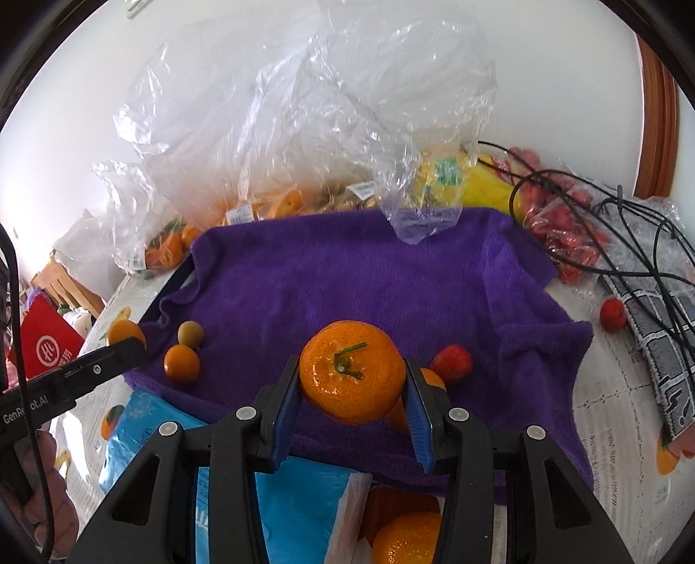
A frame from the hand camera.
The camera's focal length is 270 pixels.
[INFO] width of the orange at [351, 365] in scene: 4.1 centimetres
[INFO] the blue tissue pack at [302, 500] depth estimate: 7.5 centimetres
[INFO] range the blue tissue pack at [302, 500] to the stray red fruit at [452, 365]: 10.2 centimetres
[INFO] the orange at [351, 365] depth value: 9.5 centimetres
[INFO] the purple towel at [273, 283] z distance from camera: 24.9 centimetres
